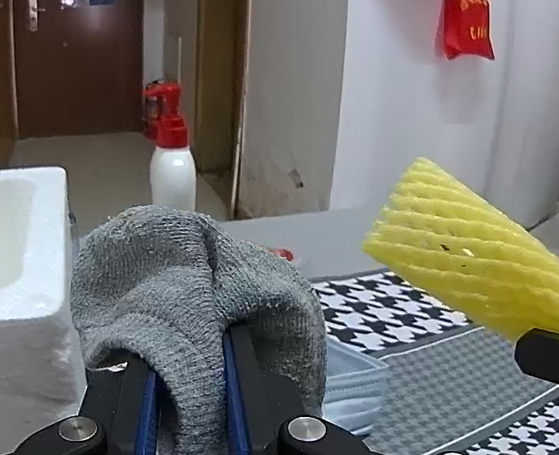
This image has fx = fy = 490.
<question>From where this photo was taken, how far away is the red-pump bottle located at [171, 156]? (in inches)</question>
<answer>The depth is 15.6in.</answer>
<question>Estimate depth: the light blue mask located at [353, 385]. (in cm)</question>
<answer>About 31.5cm.</answer>
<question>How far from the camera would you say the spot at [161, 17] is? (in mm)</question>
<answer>3535mm from the camera.</answer>
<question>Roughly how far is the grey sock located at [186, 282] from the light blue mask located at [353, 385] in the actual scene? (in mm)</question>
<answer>Best guess: 237mm.</answer>
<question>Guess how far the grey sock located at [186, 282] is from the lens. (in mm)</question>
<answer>Maybe 110mm.</answer>
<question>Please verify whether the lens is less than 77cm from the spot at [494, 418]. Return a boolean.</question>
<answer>True</answer>
